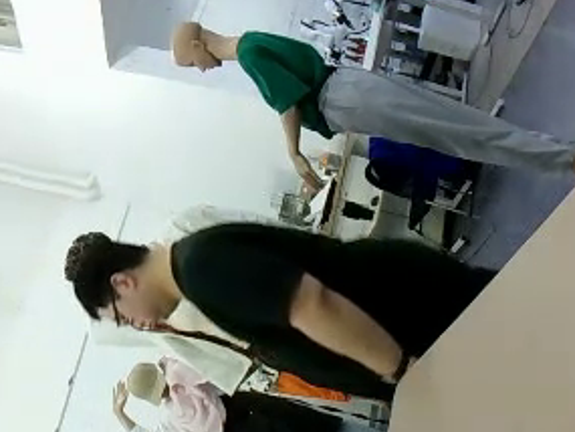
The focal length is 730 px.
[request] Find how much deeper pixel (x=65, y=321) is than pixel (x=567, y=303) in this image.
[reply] Compared with pixel (x=567, y=303), pixel (x=65, y=321) is farther from the lens by 3.31 meters.
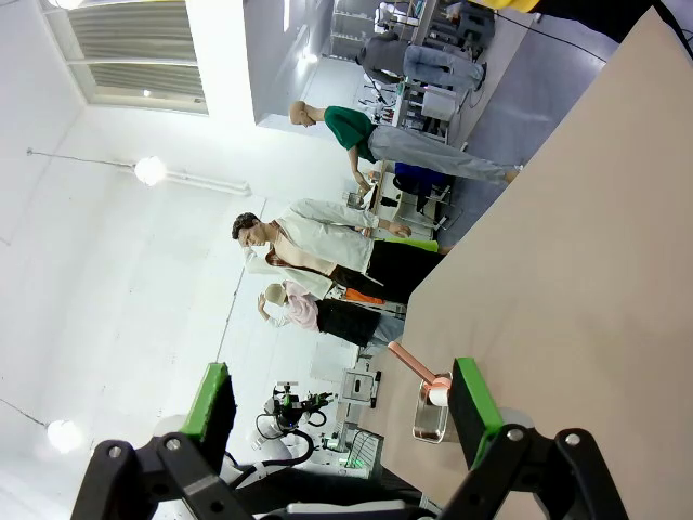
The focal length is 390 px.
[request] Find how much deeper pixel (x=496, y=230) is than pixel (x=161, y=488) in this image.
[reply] Compared with pixel (x=161, y=488), pixel (x=496, y=230) is farther from the lens by 0.63 meters.
